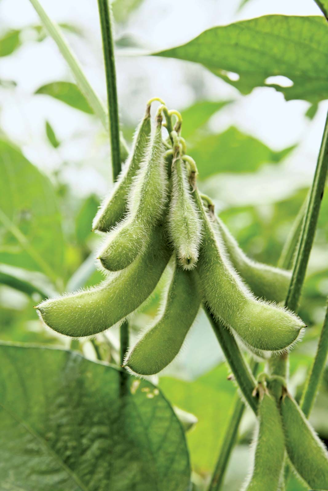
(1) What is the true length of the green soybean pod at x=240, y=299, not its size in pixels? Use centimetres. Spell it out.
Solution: Five centimetres.
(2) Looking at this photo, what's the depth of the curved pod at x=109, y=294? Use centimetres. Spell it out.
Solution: Twenty-one centimetres.
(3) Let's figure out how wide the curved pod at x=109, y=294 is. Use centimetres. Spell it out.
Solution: One centimetre.
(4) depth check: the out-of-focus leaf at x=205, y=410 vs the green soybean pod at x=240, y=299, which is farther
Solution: The out-of-focus leaf.
